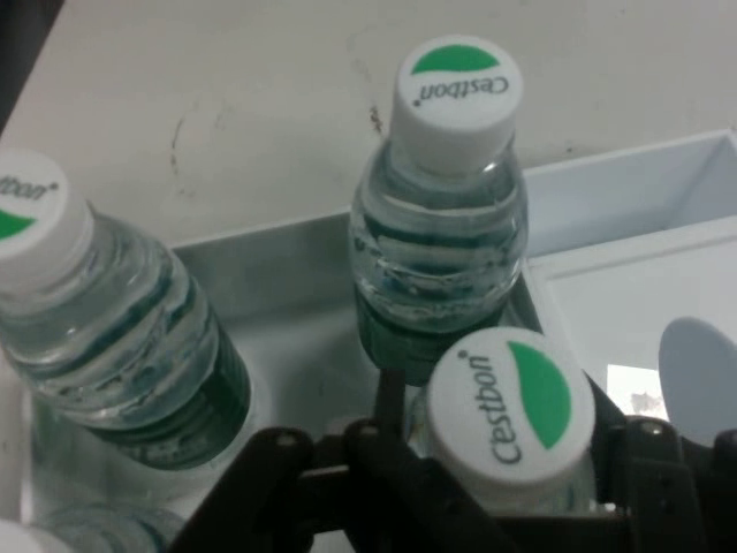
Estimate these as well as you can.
| farther of the point at (563, 301) and the point at (297, 396) | The point at (297, 396) |
| the point at (52, 446) distance to camera | 0.270 m |
| est. distance the point at (372, 42) to the point at (297, 396) | 0.232 m |
| the point at (372, 42) distance from viewpoint | 0.437 m |
| the point at (27, 277) vs the point at (507, 35) closest | The point at (27, 277) |
| the point at (179, 483) depth estimate | 0.311 m |
| line length the point at (563, 301) to the point at (27, 277) | 0.185 m |
